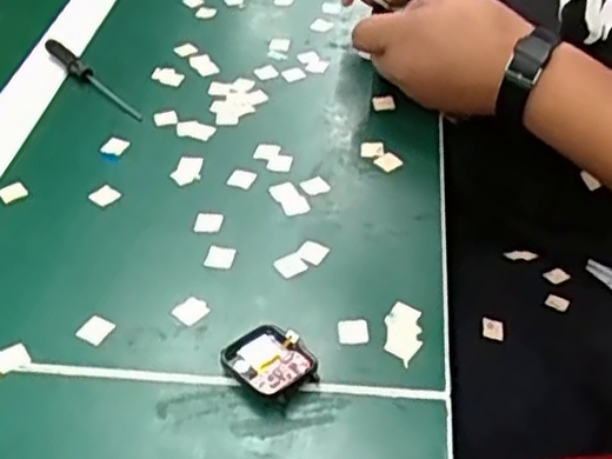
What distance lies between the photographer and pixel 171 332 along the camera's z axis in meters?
0.441

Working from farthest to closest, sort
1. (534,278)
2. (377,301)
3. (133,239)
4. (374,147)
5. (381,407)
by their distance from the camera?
(534,278), (374,147), (133,239), (377,301), (381,407)

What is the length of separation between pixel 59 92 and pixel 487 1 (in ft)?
1.080

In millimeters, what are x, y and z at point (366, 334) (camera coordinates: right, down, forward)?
(33, 57, 433)

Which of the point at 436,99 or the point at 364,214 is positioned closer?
the point at 364,214

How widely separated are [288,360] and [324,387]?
23mm

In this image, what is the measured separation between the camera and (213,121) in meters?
0.593

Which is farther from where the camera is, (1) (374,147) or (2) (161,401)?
(1) (374,147)

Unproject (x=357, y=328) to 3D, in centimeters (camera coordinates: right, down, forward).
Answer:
(2.8, 5.4, 43.6)

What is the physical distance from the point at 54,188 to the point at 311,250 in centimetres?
18.4

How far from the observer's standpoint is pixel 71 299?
45.9cm

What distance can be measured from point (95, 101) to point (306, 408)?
1.084 ft

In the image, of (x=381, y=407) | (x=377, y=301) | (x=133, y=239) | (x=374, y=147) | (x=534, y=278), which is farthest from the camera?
(x=534, y=278)

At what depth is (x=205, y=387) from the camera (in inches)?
16.18

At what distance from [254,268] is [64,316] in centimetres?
11.0

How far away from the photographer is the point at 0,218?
518 millimetres

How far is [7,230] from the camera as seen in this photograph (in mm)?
507

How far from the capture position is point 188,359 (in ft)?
1.400

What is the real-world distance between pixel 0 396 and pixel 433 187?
290mm

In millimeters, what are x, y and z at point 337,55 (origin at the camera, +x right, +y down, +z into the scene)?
(26, -143, 660)

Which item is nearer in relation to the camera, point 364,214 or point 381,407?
point 381,407

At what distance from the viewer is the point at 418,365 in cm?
41.6

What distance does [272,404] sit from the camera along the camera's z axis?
1.302 feet
